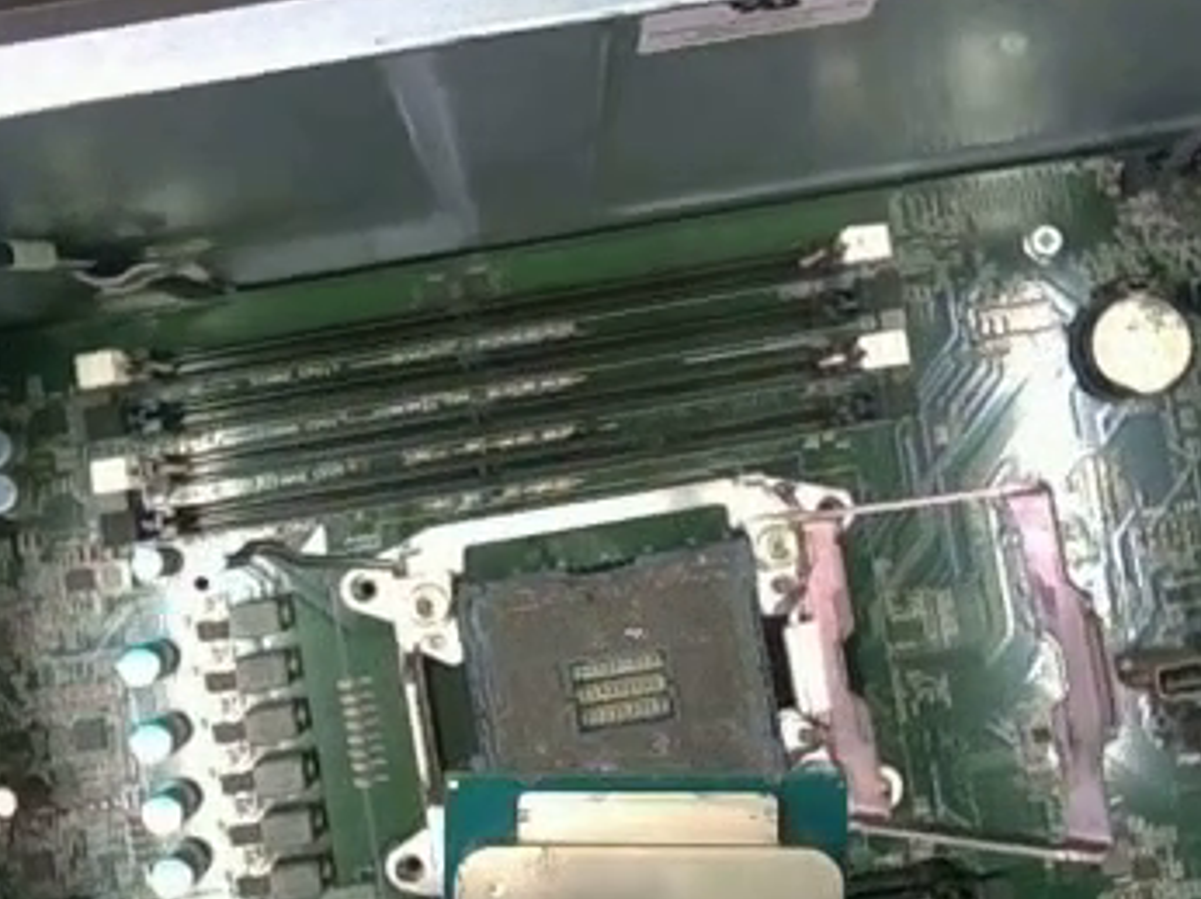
1. width of the round coin battery at (1133, 338)?
about 25 mm
2. What distance separates the round coin battery at (1133, 338) from the camera?
about 275 mm
